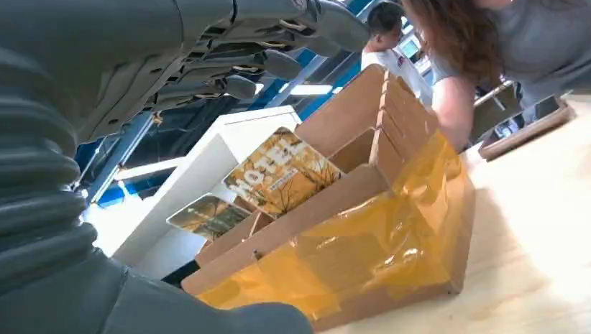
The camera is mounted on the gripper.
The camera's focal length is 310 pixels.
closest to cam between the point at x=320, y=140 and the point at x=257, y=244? The point at x=257, y=244
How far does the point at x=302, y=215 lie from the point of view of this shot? 167 mm
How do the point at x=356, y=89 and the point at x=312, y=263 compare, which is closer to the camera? The point at x=312, y=263
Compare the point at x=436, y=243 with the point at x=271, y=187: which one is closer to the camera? The point at x=436, y=243
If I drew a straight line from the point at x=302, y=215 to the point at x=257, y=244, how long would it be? 42 mm
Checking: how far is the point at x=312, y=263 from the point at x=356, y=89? 150 mm
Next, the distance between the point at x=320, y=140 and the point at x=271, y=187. 129 mm
